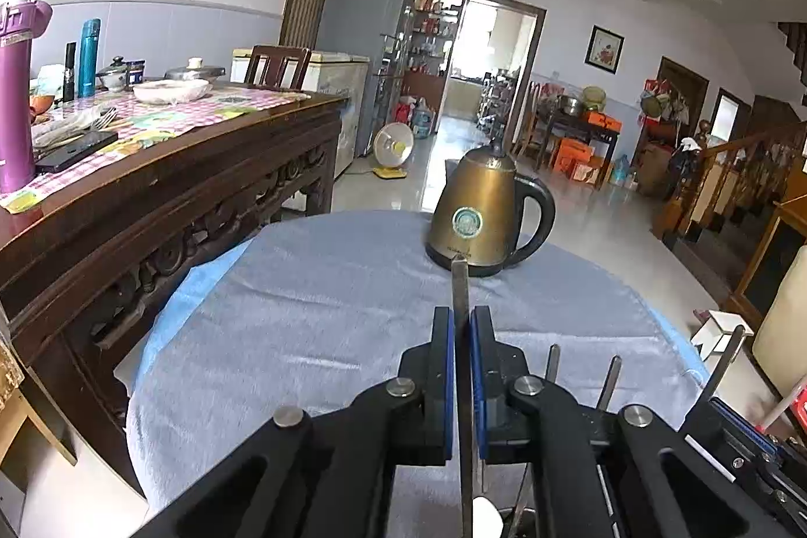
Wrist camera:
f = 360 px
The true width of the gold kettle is 21.8 centimeters.
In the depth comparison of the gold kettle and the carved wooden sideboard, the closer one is the carved wooden sideboard.
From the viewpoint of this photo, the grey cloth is 45.7 centimeters away.
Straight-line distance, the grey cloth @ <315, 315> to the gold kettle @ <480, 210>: 31.7 centimeters.
